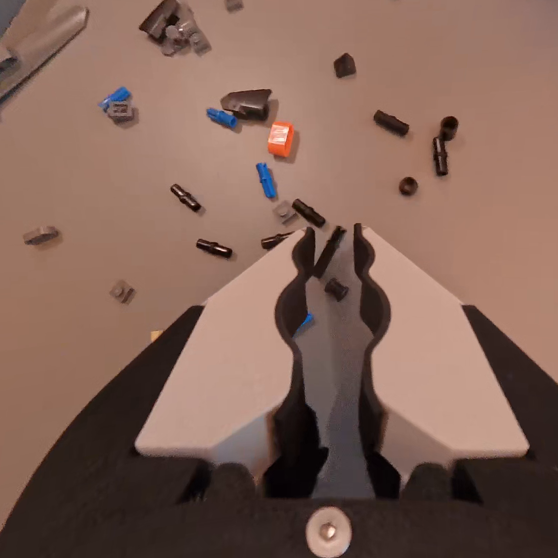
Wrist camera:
What's the depth of the spot at (67, 87) in this frame in inches? No need to be exact.
Answer:
9
Which is closest to the camera between the spot at (370, 263) and the small black bush seen at (335, 289)?
Answer:
spot at (370, 263)
checking depth order, the orange brick seen at (281, 138) or the spot at (53, 386) nearer the camera?
Answer:
orange brick seen at (281, 138)
i need the depth for the spot at (271, 172)
Measure in inches. No need to be exact.
Answer:
7
camera to the thin black pin seen at (329, 250) distance pls
Measure in inches. No need to be exact.
Answer:
6
